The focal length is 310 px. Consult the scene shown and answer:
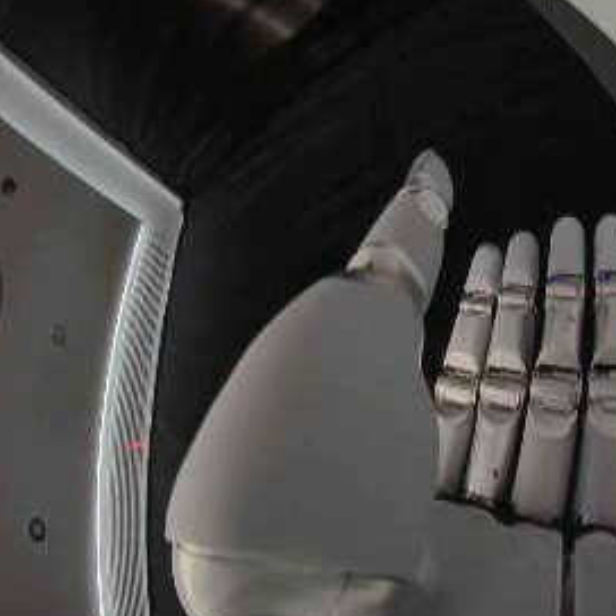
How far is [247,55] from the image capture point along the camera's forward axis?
134.1cm

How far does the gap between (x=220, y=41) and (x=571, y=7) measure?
148.0 centimetres

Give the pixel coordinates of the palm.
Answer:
(519,435)

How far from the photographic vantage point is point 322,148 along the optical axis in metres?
1.17

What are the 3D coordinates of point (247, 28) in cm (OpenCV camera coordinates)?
(-33.8, -100.7, 122.3)

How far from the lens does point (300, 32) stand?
126.7 cm

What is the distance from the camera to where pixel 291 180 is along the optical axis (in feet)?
4.09

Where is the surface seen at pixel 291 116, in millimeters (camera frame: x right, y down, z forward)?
(-112, -726, 1397)

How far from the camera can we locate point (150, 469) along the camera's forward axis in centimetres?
157.9

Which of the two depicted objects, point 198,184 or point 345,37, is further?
point 198,184

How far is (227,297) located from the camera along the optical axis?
134.8cm

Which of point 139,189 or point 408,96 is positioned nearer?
point 408,96

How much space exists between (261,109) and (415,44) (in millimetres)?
899

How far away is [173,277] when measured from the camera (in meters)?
1.84

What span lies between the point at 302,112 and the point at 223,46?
475 mm

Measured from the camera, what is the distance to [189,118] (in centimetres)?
159.4

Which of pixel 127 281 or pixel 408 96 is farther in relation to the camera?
pixel 127 281

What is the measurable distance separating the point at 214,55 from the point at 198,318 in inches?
39.52
